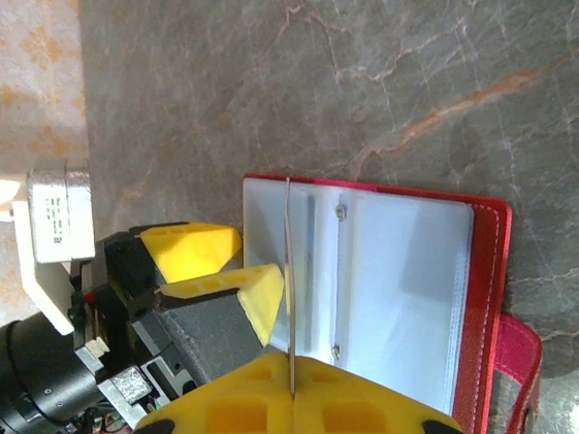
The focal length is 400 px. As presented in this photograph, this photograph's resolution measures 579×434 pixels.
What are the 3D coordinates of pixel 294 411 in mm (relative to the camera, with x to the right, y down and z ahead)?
(1, 32, 66)

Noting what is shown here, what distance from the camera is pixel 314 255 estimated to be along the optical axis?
0.205 m

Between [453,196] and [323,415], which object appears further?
[453,196]

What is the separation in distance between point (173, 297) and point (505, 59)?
159 millimetres

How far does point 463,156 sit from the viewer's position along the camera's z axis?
149 millimetres

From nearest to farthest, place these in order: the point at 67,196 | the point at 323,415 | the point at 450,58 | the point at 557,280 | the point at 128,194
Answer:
the point at 323,415, the point at 557,280, the point at 450,58, the point at 67,196, the point at 128,194

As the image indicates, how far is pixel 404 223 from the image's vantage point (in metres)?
0.162

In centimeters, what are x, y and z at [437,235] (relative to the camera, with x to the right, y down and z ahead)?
(5.6, 0.7, 15.1)

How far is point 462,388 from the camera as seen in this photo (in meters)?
0.149

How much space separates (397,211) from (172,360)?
0.117m

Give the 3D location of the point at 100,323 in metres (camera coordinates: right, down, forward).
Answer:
(-0.088, 0.050, 0.188)

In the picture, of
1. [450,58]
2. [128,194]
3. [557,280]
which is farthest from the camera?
[128,194]

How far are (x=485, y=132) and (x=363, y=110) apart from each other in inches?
2.29

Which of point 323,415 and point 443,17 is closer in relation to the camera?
point 323,415

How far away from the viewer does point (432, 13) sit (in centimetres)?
15.4

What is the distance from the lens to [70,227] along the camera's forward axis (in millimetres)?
176

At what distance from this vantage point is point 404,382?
0.170 meters

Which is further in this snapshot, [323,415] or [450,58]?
[450,58]

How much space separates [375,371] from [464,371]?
0.045m

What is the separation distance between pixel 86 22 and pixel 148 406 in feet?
1.688

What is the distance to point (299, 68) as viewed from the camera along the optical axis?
0.706 ft

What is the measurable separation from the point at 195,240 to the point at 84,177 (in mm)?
96

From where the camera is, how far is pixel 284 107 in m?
0.228
